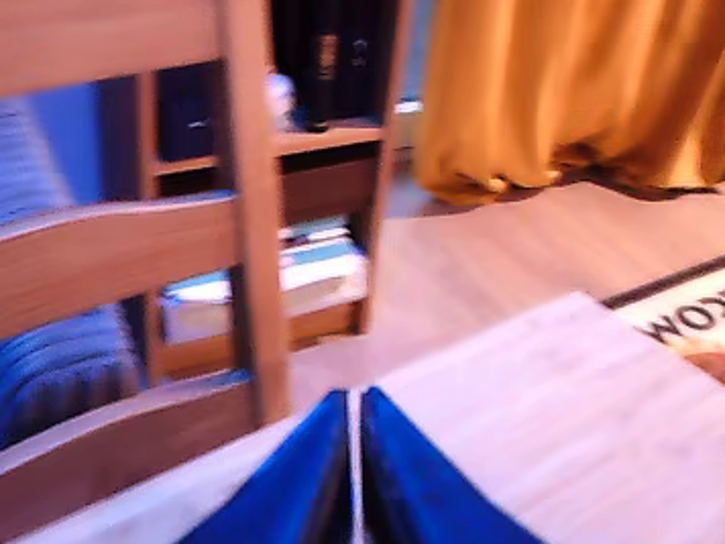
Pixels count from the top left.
From this vantage point, how far off is the surface at column 383, row 159?
=> around 4.6ft
How far does the surface at column 396, row 430 lie from the point of view of this shot?
=> around 0.4ft
Along the viewing direction, how far away is the surface at column 532, row 96?
=> around 6.0ft
Give me the depth of the surface at column 489, row 320.
=> around 5.4ft
Taking depth into account, what's the distance between the surface at column 353, row 186 and the surface at column 383, row 159?
=> around 0.2ft
